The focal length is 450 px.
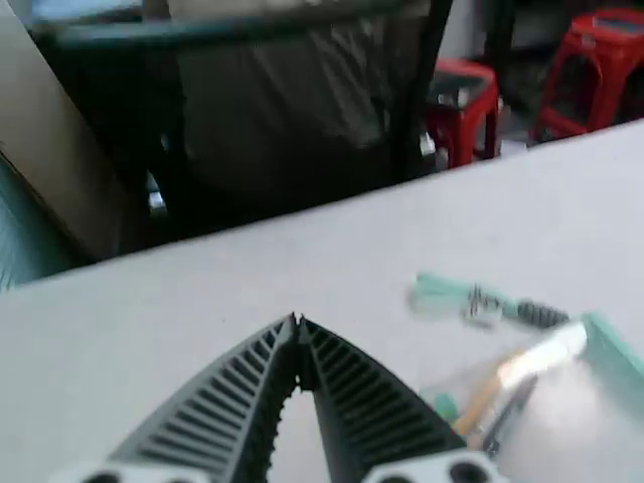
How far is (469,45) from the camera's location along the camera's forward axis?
86.57 inches

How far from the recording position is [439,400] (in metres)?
0.324

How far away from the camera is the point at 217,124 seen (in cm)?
66.0

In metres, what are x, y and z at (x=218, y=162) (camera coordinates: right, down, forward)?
(-0.161, -0.121, 0.714)

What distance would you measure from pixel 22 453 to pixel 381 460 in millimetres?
385

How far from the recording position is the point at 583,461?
28.3 cm

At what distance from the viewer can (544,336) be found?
34.5cm

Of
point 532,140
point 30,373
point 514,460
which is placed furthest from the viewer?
point 532,140

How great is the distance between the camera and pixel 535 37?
2.120 metres

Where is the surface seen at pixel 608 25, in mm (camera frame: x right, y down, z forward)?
(913, -682, 1442)

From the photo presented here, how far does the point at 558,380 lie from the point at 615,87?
1473 millimetres

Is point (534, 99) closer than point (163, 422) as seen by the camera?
No

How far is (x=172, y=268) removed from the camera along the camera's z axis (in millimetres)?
464

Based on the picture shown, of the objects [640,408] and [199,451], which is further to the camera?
[640,408]

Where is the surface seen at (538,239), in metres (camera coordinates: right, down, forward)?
(0.193, 0.000, 0.406)

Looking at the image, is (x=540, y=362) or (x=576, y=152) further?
(x=576, y=152)

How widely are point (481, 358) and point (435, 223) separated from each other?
0.469 feet

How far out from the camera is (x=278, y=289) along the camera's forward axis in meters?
0.419

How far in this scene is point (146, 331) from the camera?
0.415 metres

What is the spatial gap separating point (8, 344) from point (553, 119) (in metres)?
1.719

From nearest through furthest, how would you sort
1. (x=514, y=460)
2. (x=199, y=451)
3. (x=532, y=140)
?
(x=199, y=451), (x=514, y=460), (x=532, y=140)

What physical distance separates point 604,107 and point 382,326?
1.503 meters

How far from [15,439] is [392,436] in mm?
397
